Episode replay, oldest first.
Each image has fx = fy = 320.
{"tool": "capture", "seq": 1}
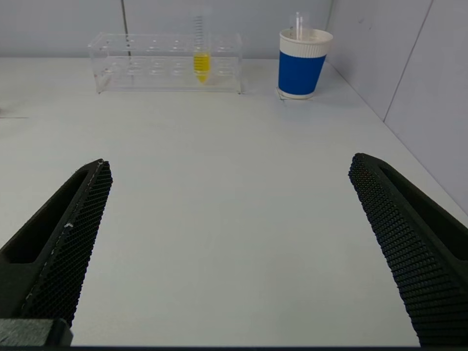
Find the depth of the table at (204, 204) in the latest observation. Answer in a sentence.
Measured from the camera, the table at (204, 204) in the latest observation is 31.2cm away.
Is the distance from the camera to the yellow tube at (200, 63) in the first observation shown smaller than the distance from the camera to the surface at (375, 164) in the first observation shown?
no
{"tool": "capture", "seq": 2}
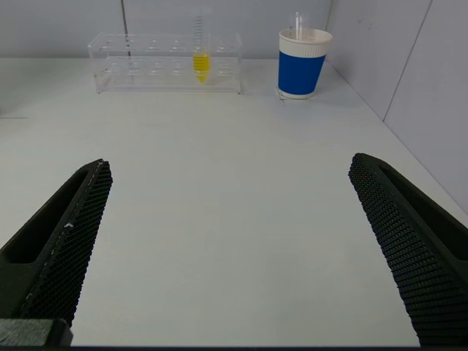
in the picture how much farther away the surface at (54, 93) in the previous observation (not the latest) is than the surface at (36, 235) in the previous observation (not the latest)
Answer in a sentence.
Subtracting the depth of the surface at (36, 235) in the previous observation (not the latest) from that of the surface at (54, 93) in the previous observation (not the latest) gives 40.9cm.
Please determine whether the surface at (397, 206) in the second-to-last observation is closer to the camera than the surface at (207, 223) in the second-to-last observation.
yes
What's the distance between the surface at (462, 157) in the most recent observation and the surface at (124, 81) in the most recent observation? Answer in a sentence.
Taking depth into account, the surface at (462, 157) in the most recent observation and the surface at (124, 81) in the most recent observation are 46.7cm apart.
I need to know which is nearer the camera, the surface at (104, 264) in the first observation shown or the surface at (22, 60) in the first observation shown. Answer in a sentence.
Of the surface at (104, 264) in the first observation shown and the surface at (22, 60) in the first observation shown, nearest the camera position is the surface at (104, 264) in the first observation shown.
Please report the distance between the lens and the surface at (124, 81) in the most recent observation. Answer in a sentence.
The surface at (124, 81) in the most recent observation sits 51.4cm from the camera.
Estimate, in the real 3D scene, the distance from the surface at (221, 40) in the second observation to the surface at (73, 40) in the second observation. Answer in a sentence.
The distance from the surface at (221, 40) in the second observation to the surface at (73, 40) in the second observation is 30.4cm.
